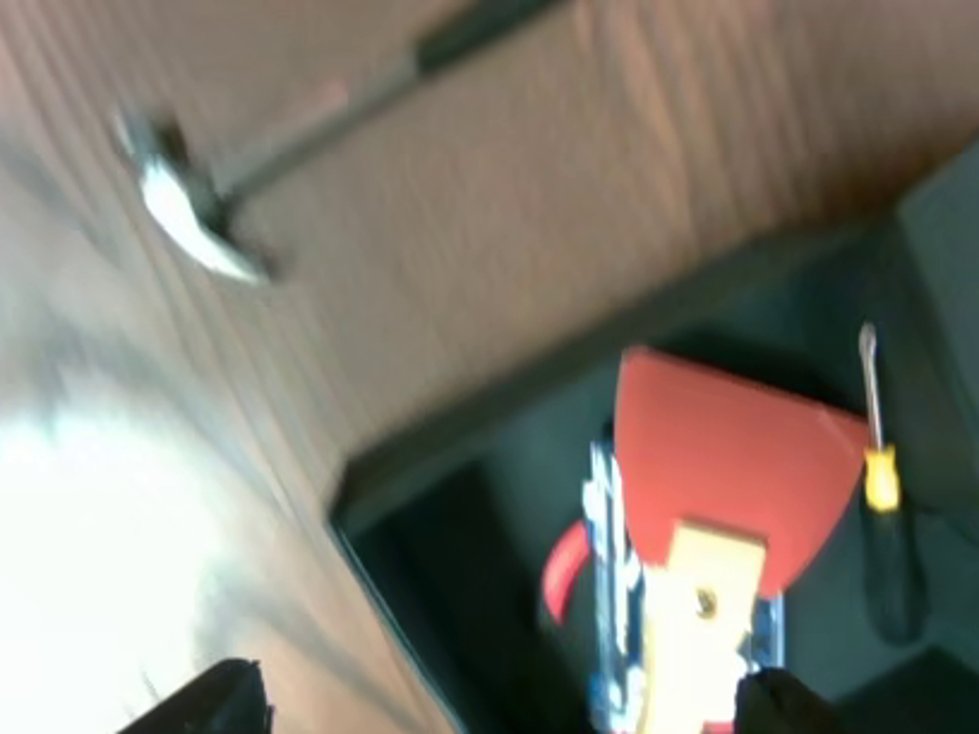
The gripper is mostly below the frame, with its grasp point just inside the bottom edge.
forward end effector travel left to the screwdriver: 19.1 cm.
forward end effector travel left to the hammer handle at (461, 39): 23.2 cm.
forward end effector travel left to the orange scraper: 15.8 cm.
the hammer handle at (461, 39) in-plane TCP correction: 1.6 cm left / 7.6 cm up.
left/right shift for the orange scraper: 7.6 cm right.
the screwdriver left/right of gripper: Right.
